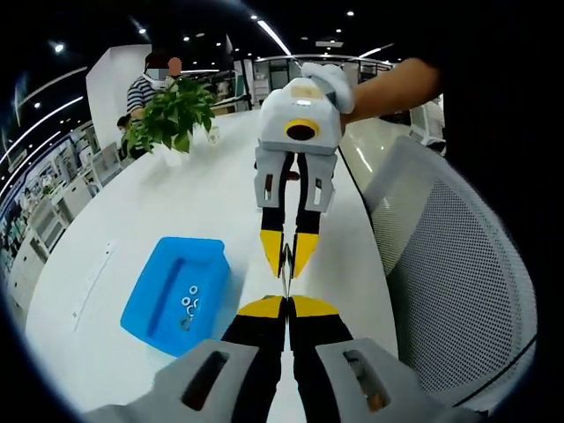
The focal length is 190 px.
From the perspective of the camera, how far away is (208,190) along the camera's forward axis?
0.458 metres

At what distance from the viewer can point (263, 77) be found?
506.3 centimetres

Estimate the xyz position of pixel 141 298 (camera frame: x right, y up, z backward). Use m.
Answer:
(-0.206, -0.122, -0.185)

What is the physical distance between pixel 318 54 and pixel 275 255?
6.689 meters

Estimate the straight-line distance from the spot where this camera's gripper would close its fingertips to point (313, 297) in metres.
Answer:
0.126

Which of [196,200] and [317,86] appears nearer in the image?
[317,86]

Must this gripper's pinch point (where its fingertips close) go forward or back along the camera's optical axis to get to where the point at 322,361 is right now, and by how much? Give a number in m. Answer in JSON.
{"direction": "back", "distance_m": 0.071}

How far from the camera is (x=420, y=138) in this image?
157.6cm

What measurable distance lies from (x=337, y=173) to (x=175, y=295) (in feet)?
1.490

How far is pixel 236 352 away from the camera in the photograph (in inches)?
1.98

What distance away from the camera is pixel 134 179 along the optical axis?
62.1cm

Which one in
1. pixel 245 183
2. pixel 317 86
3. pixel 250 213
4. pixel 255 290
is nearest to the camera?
pixel 317 86

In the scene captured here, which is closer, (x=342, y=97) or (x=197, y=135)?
(x=342, y=97)

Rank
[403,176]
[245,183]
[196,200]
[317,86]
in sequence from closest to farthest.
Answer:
[317,86] < [403,176] < [196,200] < [245,183]

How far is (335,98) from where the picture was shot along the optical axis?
0.432 ft

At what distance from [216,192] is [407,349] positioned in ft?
1.642

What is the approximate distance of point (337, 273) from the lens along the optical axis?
0.821 ft

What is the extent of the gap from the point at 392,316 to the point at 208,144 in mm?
914

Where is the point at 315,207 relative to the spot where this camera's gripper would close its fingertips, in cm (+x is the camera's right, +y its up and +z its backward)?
(2.4, 6.3, -6.1)

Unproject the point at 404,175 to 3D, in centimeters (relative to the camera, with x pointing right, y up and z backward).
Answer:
(22.0, 6.9, -29.3)

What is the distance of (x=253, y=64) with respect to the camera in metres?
4.765

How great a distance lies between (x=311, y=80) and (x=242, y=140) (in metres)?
0.710

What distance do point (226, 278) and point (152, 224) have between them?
0.272 metres

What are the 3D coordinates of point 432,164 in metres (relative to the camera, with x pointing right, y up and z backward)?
(0.237, 0.078, -0.225)

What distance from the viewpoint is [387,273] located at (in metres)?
0.273

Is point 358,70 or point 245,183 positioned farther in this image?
point 358,70

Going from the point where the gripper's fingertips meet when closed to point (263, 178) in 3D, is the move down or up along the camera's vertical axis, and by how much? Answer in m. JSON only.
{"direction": "up", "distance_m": 0.092}
